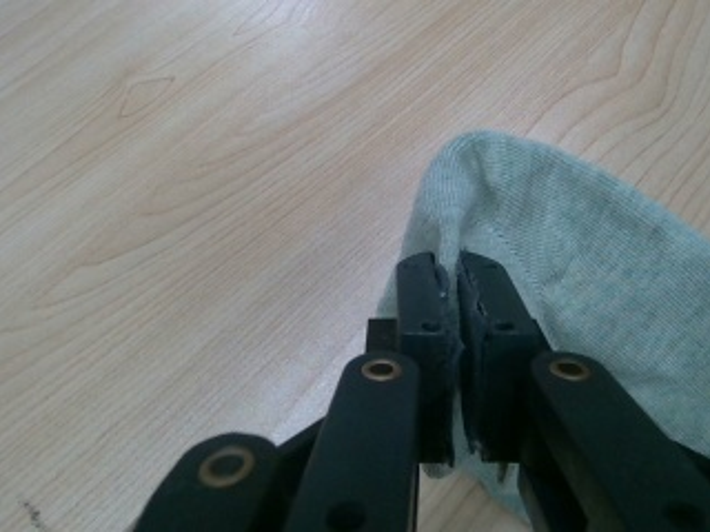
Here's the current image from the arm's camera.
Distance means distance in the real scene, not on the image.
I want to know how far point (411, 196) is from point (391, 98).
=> As the crow flies, point (411, 196) to point (391, 98) is 53 millimetres.
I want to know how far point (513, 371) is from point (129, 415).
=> As the crow flies, point (513, 371) to point (129, 415) is 150 millimetres.
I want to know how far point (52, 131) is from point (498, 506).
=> As the crow flies, point (52, 131) to point (498, 506) is 243 millimetres.
